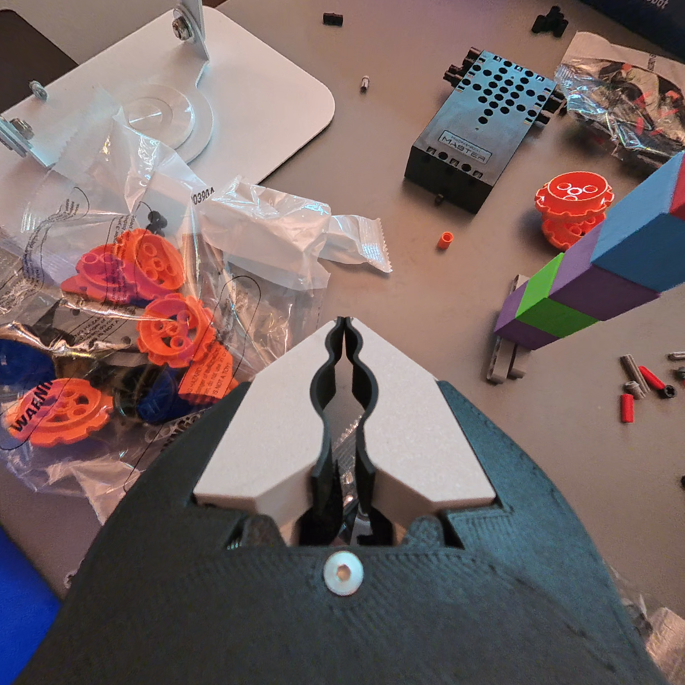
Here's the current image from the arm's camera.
What distance separates the point at (529, 286) from the point at (267, 375)?
(1) 5.5 inches
(2) 7.8 inches
Answer:
(1) 5.5 inches
How far away from the viewer does the point at (275, 169) sit?
(1) 8.8 inches
(2) 6.2 inches
Answer:
(1) 8.8 inches
I'm wondering how far the point at (133, 336) is from the point at (102, 572).
(1) 11.1 inches
(2) 7.7 inches
(3) 5.4 inches
(4) 16.0 inches
Answer:
(3) 5.4 inches
The point at (494, 492) to the point at (275, 169), how far?
(1) 17.8 inches
(2) 4.7 inches
(3) 2.4 inches
(4) 9.1 inches
Answer:
(4) 9.1 inches
